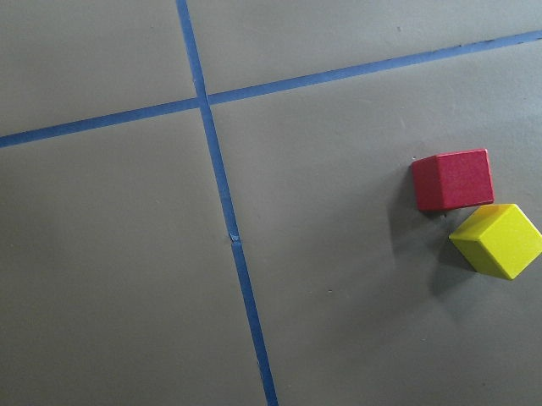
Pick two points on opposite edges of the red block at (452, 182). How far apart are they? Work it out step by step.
True size ≈ 4.8 cm
Opposite edges: (448, 152), (457, 207)
Size in pixels = √((457 − 448)² + (207 − 152)²) = 56 px
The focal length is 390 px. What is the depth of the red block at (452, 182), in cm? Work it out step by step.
Depth = focal length × true size / size in pixels = 390 × 4.8 / 56 = 33.4 cm
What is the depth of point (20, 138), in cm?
35.4
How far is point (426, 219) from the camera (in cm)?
38.8
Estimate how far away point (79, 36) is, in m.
0.363
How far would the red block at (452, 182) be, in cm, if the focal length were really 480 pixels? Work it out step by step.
Depth = focal length × true size / size in pixels = 480 × 4.8 / 56 = 41.1 cm
